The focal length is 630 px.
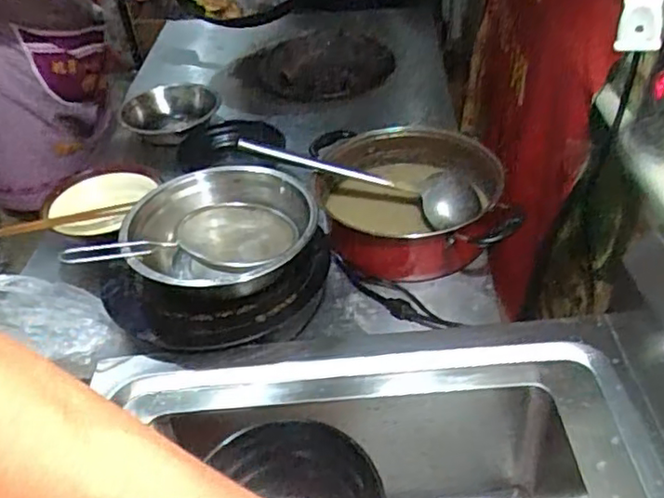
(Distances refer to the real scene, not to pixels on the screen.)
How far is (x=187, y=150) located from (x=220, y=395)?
58.8 cm

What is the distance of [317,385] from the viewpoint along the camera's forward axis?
2.173ft

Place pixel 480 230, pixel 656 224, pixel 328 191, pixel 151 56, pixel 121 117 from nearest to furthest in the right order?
pixel 656 224 < pixel 480 230 < pixel 328 191 < pixel 121 117 < pixel 151 56

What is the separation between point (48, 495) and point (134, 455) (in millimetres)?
34

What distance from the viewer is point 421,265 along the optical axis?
0.84m

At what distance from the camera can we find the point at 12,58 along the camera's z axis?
3.714ft

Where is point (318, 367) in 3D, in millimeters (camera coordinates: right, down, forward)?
(-15, 128, 678)

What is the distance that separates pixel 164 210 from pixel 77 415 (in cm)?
59.1

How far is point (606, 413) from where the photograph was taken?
1.986ft

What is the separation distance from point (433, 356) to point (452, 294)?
0.17 meters

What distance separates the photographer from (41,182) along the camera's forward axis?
1.24m

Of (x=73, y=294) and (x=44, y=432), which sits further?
(x=73, y=294)

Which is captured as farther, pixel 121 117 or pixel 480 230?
pixel 121 117

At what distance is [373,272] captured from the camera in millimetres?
853

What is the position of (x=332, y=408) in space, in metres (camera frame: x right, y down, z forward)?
(0.000, 0.166, 0.652)

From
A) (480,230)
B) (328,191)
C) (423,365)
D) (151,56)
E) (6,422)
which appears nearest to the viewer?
(6,422)

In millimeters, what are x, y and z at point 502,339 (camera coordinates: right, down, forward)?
(184, 98, 678)

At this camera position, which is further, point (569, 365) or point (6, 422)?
point (569, 365)

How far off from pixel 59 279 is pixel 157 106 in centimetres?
49.3

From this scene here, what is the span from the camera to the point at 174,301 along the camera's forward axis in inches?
29.63

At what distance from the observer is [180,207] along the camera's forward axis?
858 mm

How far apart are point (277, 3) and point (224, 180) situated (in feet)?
2.06

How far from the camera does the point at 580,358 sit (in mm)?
648
